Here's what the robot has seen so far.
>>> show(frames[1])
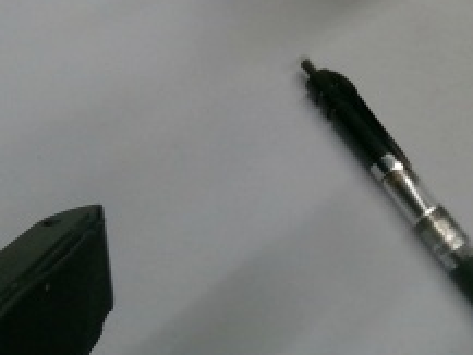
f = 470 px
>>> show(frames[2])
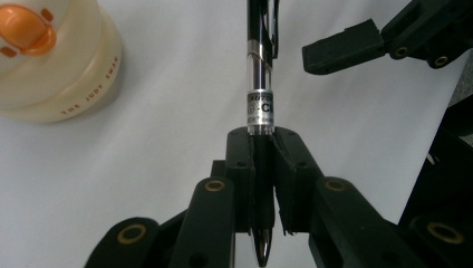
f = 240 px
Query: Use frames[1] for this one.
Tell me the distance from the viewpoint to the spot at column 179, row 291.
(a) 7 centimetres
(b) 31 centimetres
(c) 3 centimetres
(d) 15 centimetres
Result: (d)
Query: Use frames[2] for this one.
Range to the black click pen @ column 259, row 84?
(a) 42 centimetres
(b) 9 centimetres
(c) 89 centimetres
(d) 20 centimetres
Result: (b)
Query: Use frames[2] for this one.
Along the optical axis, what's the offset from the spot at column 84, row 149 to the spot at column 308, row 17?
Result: 4 centimetres
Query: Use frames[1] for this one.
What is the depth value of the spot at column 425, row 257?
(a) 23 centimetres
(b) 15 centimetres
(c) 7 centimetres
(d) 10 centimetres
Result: (b)
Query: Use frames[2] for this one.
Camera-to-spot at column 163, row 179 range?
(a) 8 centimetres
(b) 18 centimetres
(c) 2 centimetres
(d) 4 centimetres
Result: (b)
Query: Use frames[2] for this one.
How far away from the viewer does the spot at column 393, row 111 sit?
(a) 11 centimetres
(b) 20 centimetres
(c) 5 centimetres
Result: (b)
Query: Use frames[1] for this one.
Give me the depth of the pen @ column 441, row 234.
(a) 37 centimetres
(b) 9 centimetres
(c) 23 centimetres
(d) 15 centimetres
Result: (d)
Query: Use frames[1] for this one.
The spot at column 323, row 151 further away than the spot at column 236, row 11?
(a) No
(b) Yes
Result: (a)
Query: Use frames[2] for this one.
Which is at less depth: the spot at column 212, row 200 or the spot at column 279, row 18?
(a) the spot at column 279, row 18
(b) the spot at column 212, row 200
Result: (b)
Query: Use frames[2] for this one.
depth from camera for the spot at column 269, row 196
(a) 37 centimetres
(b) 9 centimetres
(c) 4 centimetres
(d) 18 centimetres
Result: (b)
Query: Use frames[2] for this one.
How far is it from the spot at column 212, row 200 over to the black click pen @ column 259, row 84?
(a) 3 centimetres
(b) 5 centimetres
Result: (b)
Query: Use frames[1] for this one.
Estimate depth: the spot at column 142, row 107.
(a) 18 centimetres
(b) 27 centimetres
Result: (a)
